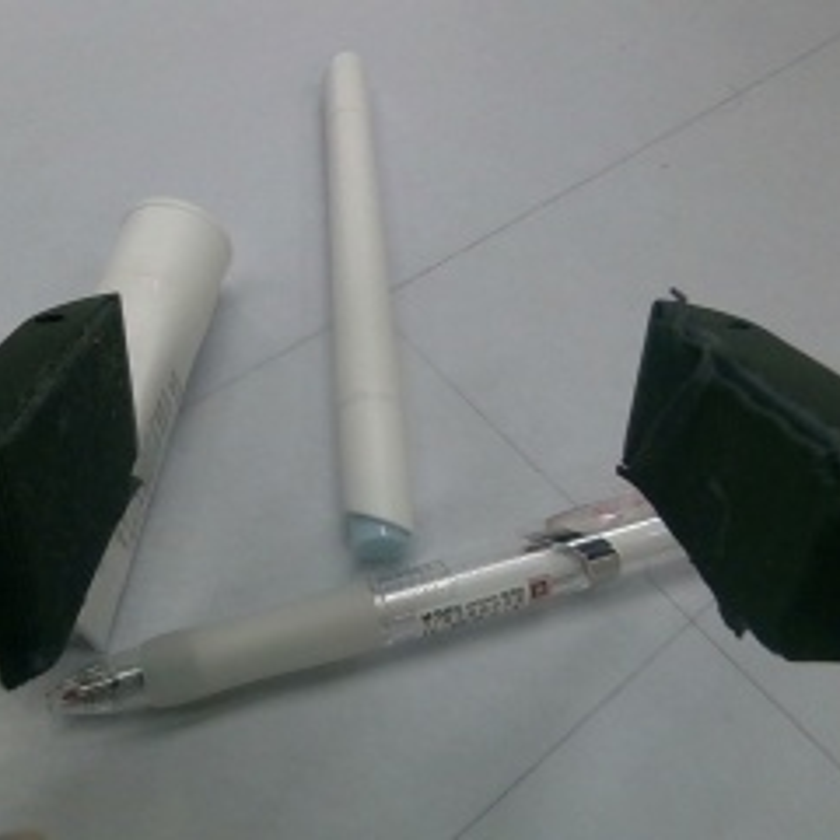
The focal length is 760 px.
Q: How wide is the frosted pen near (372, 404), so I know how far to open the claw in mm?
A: 12 mm
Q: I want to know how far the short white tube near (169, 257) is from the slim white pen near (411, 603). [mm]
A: 82 mm
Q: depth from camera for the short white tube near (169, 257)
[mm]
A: 151 mm
